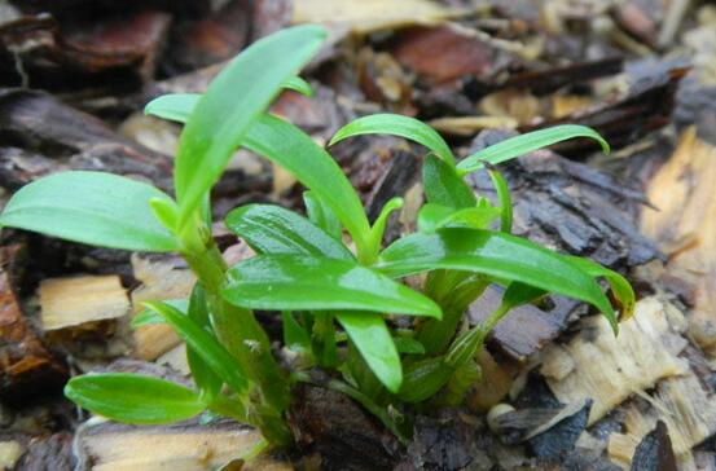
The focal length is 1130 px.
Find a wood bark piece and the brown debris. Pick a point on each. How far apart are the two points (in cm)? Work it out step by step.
Wood bark piece: pixel (569, 206), depth ≈ 14.0 cm
Brown debris: pixel (442, 53), depth ≈ 19.2 cm
Offset across the image ≈ 3.0 cm
Depth offset = 19.2 − 14.0 = 5.2 cm
Straight-line distance = √(offset across the image² + depth offset²) = √(3.0² + 5.2²) = 6.0 cm
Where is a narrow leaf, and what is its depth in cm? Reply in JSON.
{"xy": [492, 260], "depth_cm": 10.7}
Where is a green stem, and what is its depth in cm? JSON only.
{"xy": [244, 340], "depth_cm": 11.5}
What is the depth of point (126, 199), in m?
0.11
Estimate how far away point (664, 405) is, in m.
0.13
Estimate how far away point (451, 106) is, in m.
0.17
